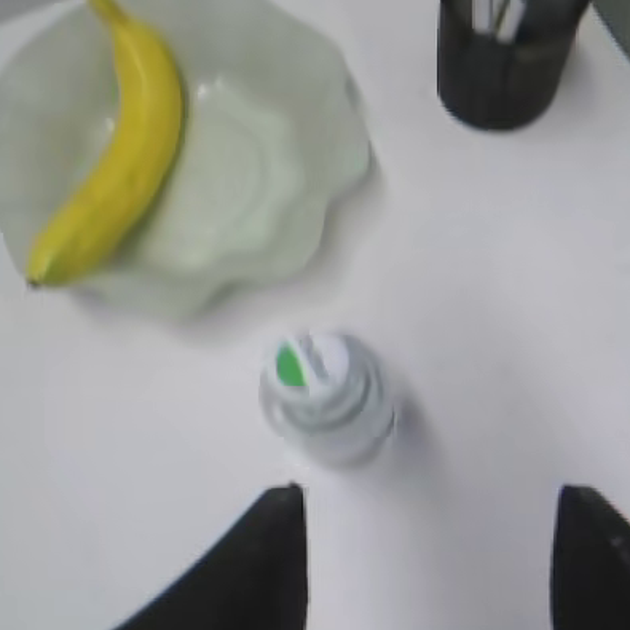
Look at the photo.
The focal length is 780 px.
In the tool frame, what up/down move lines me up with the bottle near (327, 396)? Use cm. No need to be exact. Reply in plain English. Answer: In the gripper's own frame, the vertical correction needed to align with the bottle near (327, 396) is 5 cm down.
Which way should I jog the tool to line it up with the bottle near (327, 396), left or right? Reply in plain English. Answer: With the gripper as reference, the bottle near (327, 396) sits to the left.
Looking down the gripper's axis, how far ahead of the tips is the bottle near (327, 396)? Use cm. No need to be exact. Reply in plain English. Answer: Ignoring sideways offset, the bottle near (327, 396) is ahead of the fingertips along the tool axis by 16 cm.
